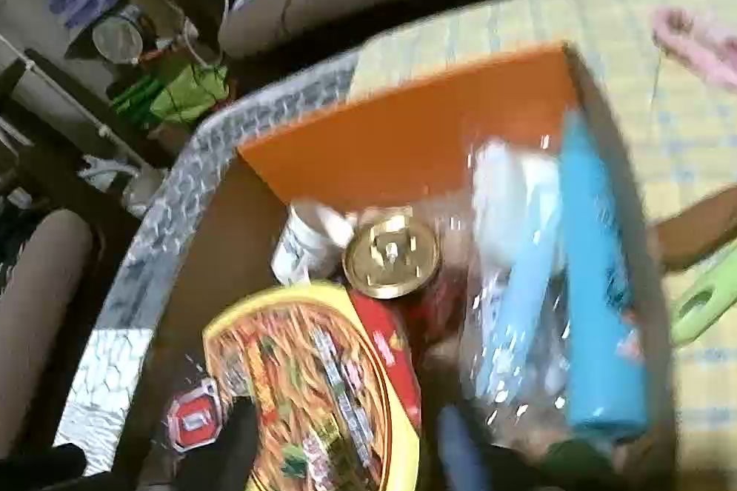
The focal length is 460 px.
How far into the scene is the round UFO noodle bowl at pixel x=320, y=421, counting from the camera?

around 16.6 centimetres

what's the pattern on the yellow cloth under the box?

it has a checked pattern of pale blue and white lines.

Out of the gold can lid at pixel x=392, y=255 and the orange cardboard box at pixel x=410, y=127, which one is the farther away?

the orange cardboard box

What's the grasp width for the gold can lid at pixel x=392, y=255?

around 4.8 centimetres

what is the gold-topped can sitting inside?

box

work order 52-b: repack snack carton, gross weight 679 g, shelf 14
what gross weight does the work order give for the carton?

679 g

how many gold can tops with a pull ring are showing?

one

